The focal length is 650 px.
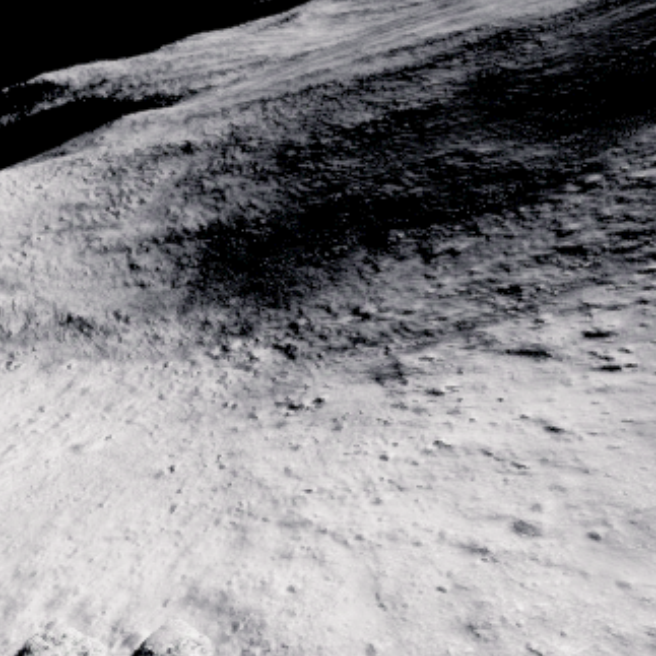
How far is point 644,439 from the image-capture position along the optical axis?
1370 cm

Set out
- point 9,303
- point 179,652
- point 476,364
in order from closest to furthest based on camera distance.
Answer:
point 179,652
point 476,364
point 9,303

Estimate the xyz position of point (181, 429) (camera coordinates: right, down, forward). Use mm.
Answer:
(-6289, 4235, 29017)

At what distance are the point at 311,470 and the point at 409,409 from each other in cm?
389

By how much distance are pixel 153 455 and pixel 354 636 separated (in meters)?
17.0

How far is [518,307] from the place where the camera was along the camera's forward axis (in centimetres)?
2573

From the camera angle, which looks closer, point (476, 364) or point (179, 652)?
point (179, 652)

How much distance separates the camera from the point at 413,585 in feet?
38.7

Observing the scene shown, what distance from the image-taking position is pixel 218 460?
23.4 meters

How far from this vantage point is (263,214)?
58.1 meters

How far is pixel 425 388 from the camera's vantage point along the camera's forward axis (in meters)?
22.3

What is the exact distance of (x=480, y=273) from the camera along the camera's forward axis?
3180cm

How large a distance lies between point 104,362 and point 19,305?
15.1m

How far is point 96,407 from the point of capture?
35.3m

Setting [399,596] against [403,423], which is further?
[403,423]

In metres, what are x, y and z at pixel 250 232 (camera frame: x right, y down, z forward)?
(-6.62, -8.47, 55.89)

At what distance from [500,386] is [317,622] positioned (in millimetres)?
10214

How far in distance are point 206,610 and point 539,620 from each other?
654 cm

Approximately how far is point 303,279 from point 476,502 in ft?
103

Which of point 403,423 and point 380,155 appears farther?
point 380,155

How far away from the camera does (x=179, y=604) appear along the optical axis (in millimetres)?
13885

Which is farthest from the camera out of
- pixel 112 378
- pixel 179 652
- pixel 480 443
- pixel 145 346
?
pixel 145 346

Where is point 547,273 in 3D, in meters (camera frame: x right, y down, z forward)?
(9.53, -2.47, 27.76)
